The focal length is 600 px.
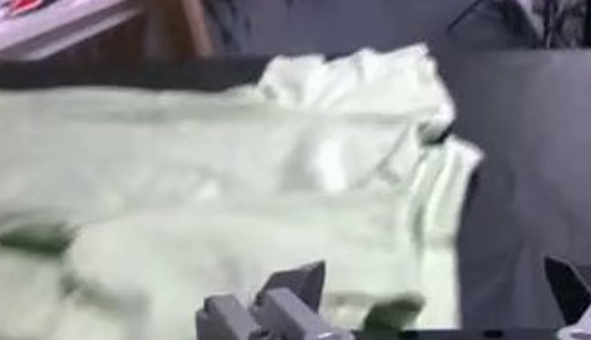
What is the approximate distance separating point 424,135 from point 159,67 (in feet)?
1.172

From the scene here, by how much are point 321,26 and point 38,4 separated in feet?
9.287

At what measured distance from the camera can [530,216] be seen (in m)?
0.326

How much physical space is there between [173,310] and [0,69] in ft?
1.887

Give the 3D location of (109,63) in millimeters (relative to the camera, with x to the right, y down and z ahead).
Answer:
(-203, -120, 706)

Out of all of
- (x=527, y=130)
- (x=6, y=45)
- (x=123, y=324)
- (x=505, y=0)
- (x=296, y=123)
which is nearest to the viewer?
(x=123, y=324)

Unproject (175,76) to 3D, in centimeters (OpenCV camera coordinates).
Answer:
(-11.9, -9.7, 63.7)

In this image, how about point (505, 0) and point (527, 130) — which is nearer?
point (527, 130)

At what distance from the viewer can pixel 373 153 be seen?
40.7 cm

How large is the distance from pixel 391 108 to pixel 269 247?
0.220 m

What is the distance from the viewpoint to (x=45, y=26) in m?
1.016

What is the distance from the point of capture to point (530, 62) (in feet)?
1.730

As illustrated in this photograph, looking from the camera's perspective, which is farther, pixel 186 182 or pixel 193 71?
pixel 193 71

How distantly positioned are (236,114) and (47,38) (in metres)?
0.639

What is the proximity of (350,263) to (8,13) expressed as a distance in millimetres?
932

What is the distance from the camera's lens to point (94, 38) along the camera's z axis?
3.852ft

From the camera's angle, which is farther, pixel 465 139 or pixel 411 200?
pixel 465 139

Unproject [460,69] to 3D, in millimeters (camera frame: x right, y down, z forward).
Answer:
(156, -95, 540)

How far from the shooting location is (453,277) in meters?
0.288

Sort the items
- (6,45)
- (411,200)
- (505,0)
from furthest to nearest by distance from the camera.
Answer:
(505,0) > (6,45) > (411,200)

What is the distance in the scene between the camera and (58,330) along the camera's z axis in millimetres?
283

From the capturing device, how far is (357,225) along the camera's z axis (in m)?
0.305

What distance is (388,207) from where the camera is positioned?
0.314 m
